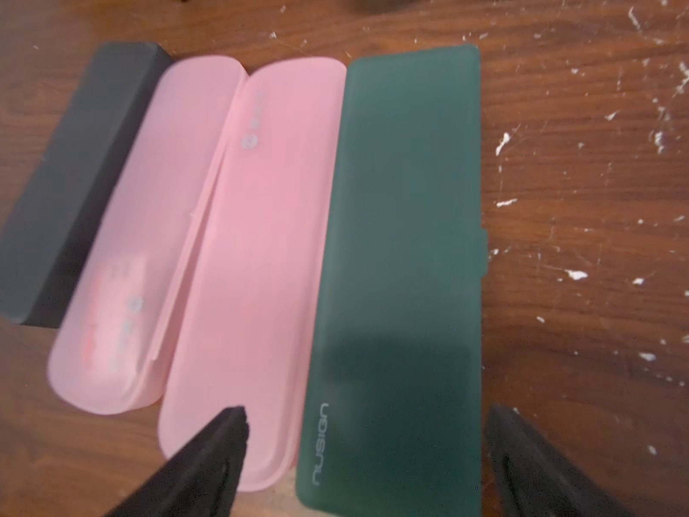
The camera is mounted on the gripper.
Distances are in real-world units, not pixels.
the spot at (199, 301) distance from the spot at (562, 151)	21.0cm.
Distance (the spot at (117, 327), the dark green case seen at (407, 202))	17.9cm.
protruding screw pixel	Not in frame.
